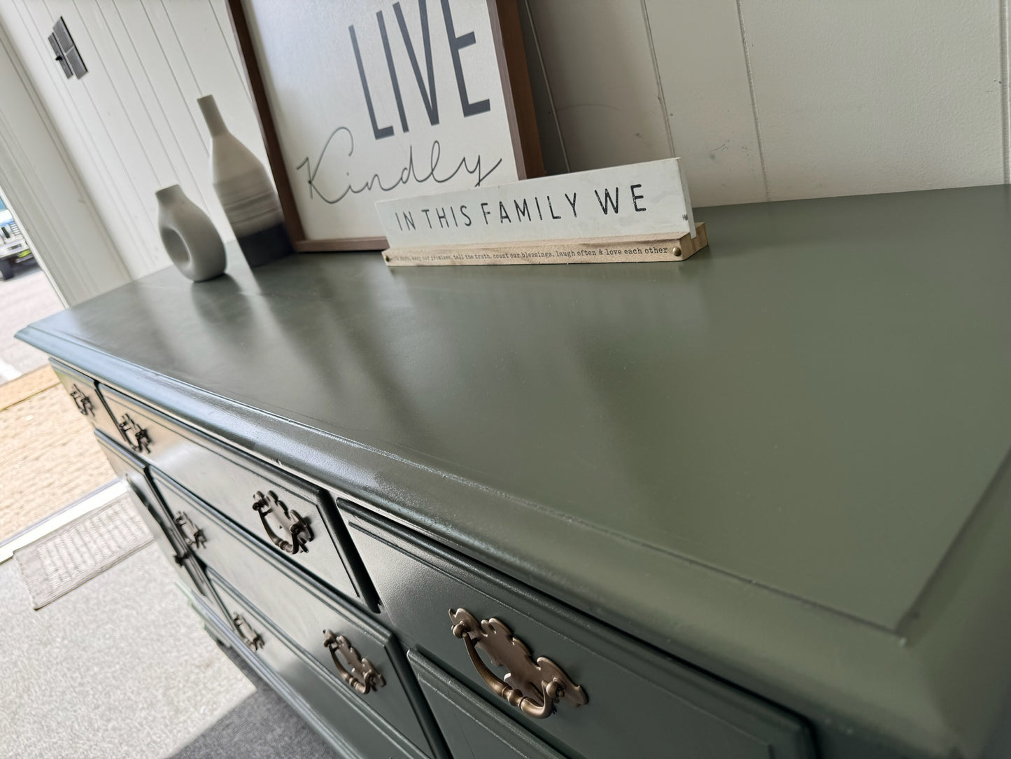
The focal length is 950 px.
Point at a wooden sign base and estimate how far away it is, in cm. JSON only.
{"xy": [555, 252], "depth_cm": 101.1}
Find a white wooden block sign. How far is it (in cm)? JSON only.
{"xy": [549, 218], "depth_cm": 100.1}
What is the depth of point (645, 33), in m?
1.013
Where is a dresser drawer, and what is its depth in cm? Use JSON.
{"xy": [243, 491], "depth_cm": 105.9}
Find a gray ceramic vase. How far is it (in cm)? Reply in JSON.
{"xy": [189, 236], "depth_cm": 148.9}
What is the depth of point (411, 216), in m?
1.146
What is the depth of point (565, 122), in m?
1.128
